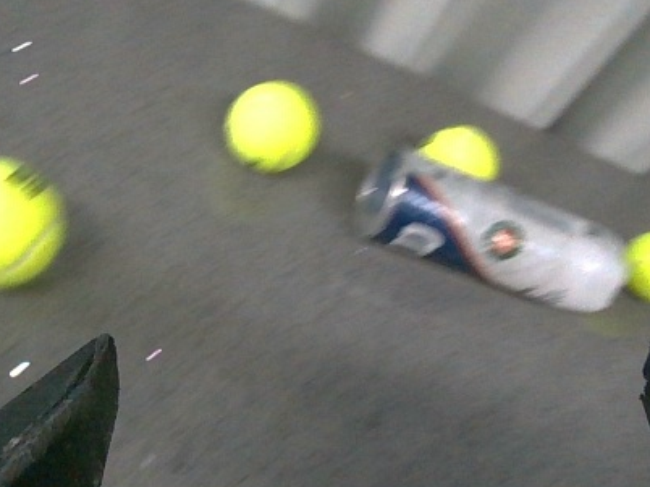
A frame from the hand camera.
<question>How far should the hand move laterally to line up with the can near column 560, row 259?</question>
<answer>right: 0.18 metres</answer>
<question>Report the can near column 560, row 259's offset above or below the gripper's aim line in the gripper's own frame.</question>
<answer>down: 0.19 metres</answer>
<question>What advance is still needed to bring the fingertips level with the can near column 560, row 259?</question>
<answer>0.33 metres</answer>
